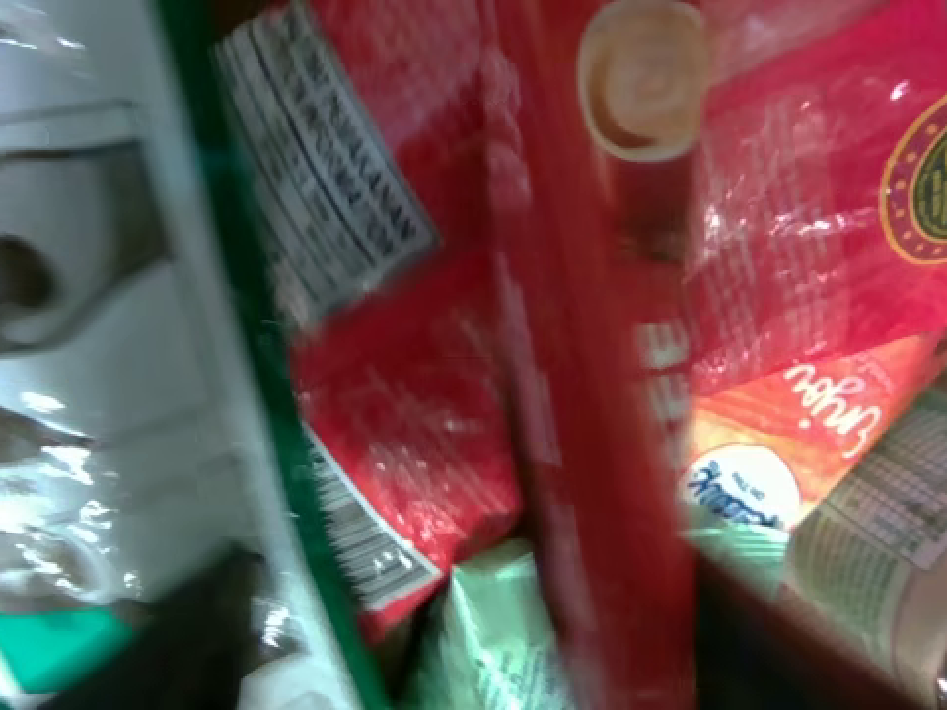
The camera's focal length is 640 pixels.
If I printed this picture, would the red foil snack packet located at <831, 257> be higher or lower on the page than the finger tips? The red foil snack packet located at <831, 257> is higher in the picture.
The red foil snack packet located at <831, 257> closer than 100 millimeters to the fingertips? Yes
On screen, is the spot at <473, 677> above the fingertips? No.
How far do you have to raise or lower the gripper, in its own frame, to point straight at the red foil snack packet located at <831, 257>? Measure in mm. Shift 44 millimeters up.
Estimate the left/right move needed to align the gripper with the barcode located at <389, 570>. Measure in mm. Maybe 9 millimeters to the left.
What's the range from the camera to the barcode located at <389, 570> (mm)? 108 millimeters from the camera.
